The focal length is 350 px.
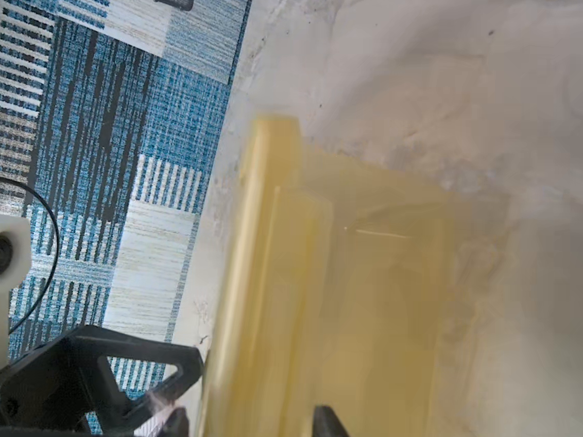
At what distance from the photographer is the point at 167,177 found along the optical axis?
1.833ft

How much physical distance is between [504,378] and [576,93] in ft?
0.301

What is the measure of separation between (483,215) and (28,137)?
1.837 feet

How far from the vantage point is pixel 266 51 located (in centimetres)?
39.8

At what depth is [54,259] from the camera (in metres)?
0.503

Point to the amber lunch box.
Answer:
(379,296)

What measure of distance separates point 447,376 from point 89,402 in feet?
0.635

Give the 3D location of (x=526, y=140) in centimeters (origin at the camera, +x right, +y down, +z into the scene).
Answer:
(8.4, -2.6, 13.8)

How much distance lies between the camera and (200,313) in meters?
0.427

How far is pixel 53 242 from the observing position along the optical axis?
49.8 cm

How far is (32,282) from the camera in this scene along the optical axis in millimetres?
494

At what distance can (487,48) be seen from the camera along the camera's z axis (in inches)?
6.29

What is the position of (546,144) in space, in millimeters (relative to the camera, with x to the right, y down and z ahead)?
(87, -24, 132)

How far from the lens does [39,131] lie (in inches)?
18.28

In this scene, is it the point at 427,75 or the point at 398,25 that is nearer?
the point at 427,75

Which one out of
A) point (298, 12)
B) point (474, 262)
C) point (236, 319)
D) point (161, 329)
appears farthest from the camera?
point (161, 329)

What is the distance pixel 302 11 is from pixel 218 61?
0.266m

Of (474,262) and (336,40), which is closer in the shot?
(474,262)
